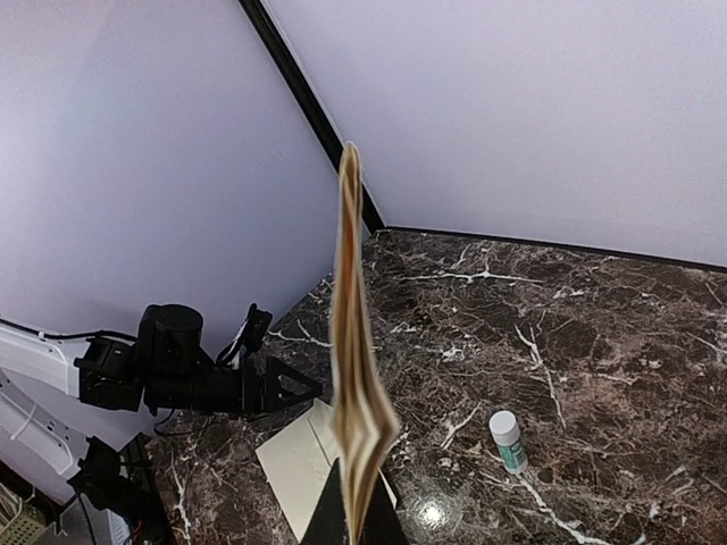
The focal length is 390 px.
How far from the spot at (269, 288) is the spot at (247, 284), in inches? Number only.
2.2
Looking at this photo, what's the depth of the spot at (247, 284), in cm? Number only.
78.7
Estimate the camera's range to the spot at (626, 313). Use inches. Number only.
15.7
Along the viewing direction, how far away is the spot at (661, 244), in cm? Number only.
43.3
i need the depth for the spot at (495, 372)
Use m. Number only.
0.440
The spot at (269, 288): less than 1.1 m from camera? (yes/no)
yes
